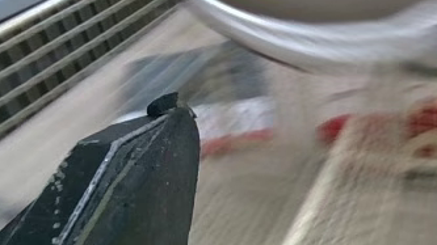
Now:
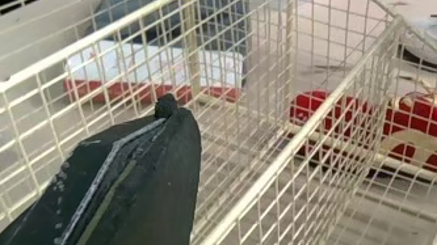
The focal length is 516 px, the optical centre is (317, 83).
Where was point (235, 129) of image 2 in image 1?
[271, 165]
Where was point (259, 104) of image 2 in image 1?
[289, 139]
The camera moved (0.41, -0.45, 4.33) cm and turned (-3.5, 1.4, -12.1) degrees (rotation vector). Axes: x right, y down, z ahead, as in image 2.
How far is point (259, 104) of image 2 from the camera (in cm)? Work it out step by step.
Match in image 1: (289, 139)
Lens distortion: small
Without the rotation = (289, 139) rotated by (3.5, -1.4, 12.1) degrees = (269, 99)
Disparity in x = 269 − 259 = 10 px
Pixels from centre = 269 − 317 = -48 px
Depth = (focal length × move right − pixels from centre × move ahead) ÷ disparity = (516 × 0.41 − (-48) × 4.33) ÷ 10 = (211.56 − (-207.84)) ÷ 10 = 419.4 ÷ 10 = 41.9 cm
